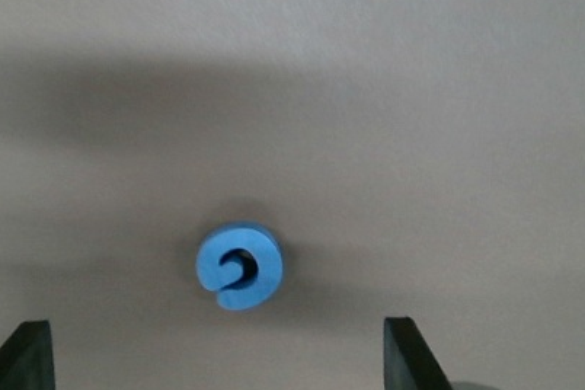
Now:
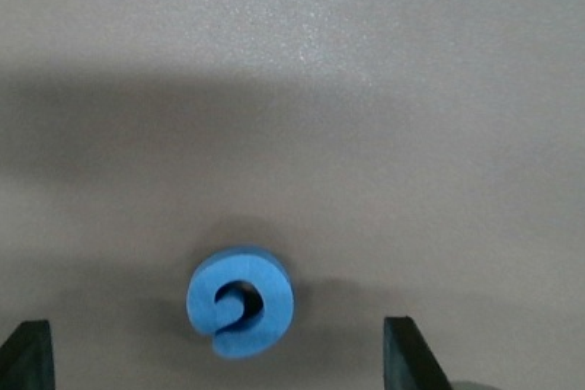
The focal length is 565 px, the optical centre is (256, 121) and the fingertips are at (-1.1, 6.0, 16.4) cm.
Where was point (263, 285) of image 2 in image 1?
[258, 253]
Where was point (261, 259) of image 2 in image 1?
[257, 232]
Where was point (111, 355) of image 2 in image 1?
[136, 304]
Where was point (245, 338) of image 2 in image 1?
[244, 294]
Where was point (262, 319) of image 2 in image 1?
[258, 280]
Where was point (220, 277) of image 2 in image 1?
[223, 245]
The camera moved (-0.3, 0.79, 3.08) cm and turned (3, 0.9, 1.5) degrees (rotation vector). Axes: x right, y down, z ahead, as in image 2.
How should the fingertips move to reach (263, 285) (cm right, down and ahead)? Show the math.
Same point in image 1: (258, 253)
Lens distortion: small
Without the rotation = (258, 253) rotated by (-3, -0.9, -1.5) degrees = (253, 285)
Shift in x = 253 − 263 = -10 px
Pixels from centre = 253 − 256 = -3 px
Depth = (focal length × move right − pixels from centre × move ahead) / shift = (565 × (-0.3) − (-3) × 3.08) / (-10) = (-169.5 − (-9.24)) / (-10) = -160.26 / (-10) = 16.0 cm
Right of the camera = (x − centre x) × depth / focal length = (263 − 256) × 16.0 / 565 = 0.2 cm
Down from the camera = (y − centre y) × depth / focal length = (285 − 121) × 16.0 / 565 = 4.6 cm
Offset = (right, down, depth) − fingertips = (0.2, 4.6, 16.0) − (-1.1, 6.0, 16.4) = (1.3, -1.4, -0.4) cm
Is that point where the fingertips would close? maybe
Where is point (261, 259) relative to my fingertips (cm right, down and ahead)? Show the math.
Same point in image 1: (257, 232)
Lens distortion: small
Without the rotation = (257, 232) rotated by (-3, -0.9, -1.5) degrees = (251, 263)
Shift in x = 251 − 261 = -10 px
Pixels from centre = 251 − 256 = -5 px
Depth = (focal length × move right − pixels from centre × move ahead) / shift = (565 × (-0.3) − (-5) × 3.08) / (-10) = (-169.5 − (-15.4)) / (-10) = -154.1 / (-10) = 15.4 cm
Right of the camera = (x − centre x) × depth / focal length = (261 − 256) × 15.4 / 565 = 0.1 cm
Down from the camera = (y − centre y) × depth / focal length = (259 − 121) × 15.4 / 565 = 3.8 cm
Offset = (right, down, depth) − fingertips = (0.1, 3.8, 15.4) − (-1.1, 6.0, 16.4) = (1.2, -2.2, -1.0) cm
Is that point where the fingertips would close? no
